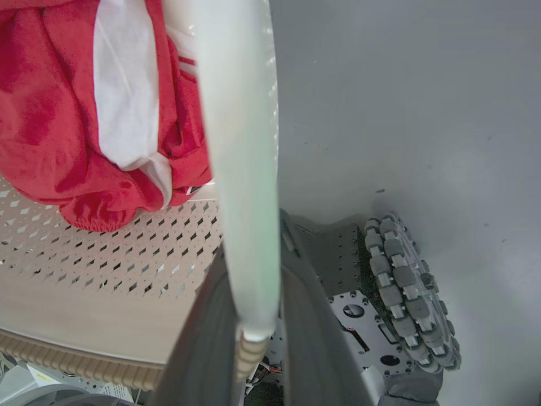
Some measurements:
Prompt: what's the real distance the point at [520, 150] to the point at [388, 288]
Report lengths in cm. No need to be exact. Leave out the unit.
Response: 26

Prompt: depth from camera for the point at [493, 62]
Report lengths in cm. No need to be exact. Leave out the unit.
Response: 33

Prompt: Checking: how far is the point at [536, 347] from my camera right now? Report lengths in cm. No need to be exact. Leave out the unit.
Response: 56

